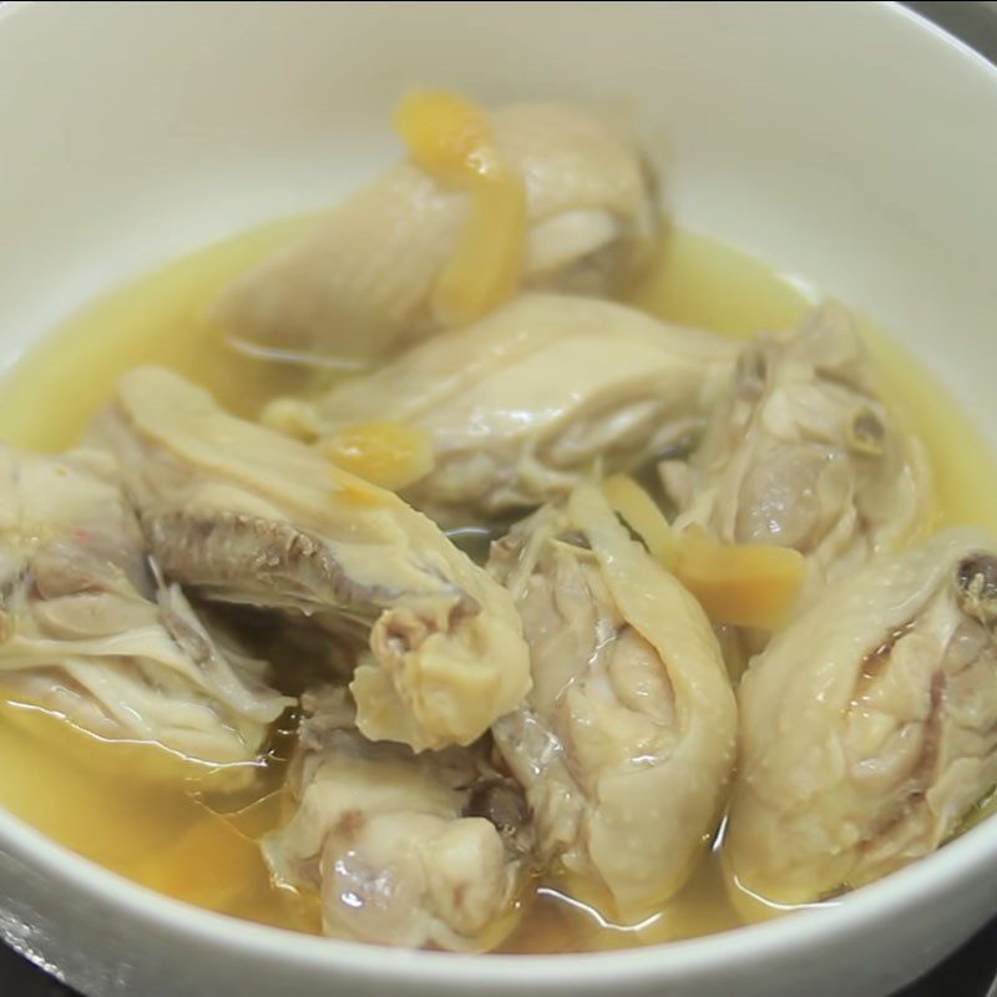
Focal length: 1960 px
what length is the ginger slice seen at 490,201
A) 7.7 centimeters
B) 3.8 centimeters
B)
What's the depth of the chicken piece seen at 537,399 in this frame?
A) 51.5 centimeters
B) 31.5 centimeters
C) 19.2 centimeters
B)
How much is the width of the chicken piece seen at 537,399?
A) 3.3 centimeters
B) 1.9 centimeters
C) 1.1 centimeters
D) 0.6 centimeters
A)
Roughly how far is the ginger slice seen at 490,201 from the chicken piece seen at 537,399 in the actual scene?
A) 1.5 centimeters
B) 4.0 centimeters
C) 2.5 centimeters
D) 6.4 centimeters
B)
